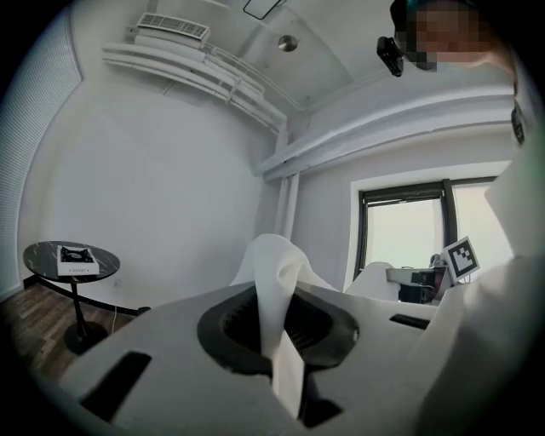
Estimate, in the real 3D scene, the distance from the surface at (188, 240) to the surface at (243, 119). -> 1.98 meters
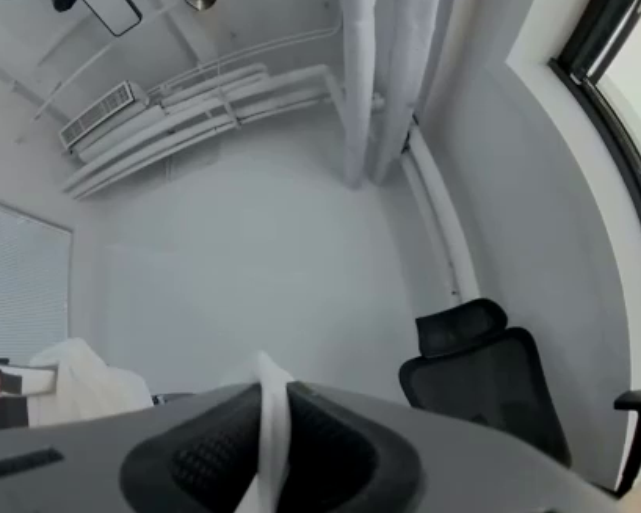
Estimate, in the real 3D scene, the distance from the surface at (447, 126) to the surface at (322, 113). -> 1.24 meters
